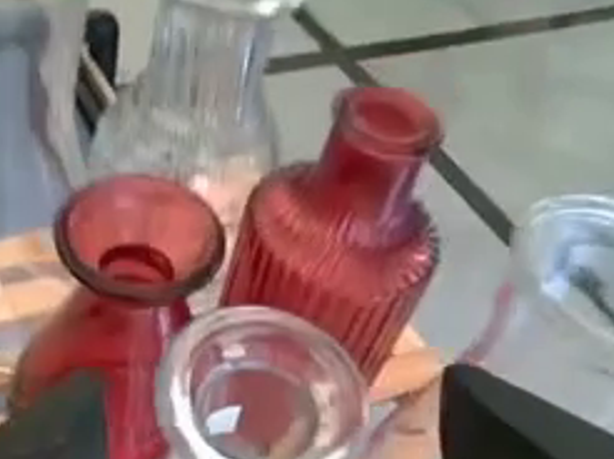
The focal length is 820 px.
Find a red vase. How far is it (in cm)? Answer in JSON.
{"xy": [335, 248], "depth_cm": 22.4}
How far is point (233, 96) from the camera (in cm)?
25.5
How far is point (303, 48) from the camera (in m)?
2.290
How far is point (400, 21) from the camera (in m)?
2.485
